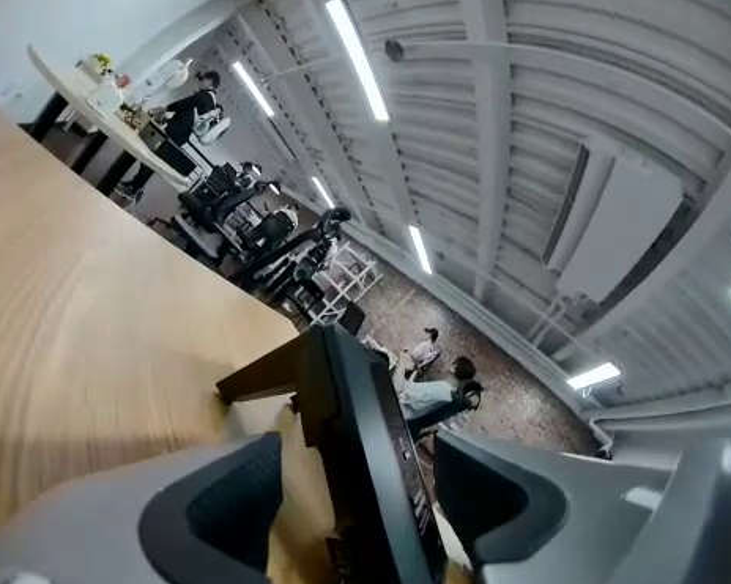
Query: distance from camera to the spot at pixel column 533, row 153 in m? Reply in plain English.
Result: Close to 1.73 m.
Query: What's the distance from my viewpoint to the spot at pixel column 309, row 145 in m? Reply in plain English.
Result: That's 5.11 m.
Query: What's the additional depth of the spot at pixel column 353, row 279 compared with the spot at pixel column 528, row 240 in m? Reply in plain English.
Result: 2.53 m behind.
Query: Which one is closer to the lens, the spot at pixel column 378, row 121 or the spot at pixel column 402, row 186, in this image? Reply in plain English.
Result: The spot at pixel column 378, row 121 is the nearer one.
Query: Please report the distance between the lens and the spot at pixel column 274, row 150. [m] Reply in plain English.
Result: Its depth is about 5.30 m.
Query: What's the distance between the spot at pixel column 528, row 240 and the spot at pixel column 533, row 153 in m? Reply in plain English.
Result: It comes to 1.11 m.
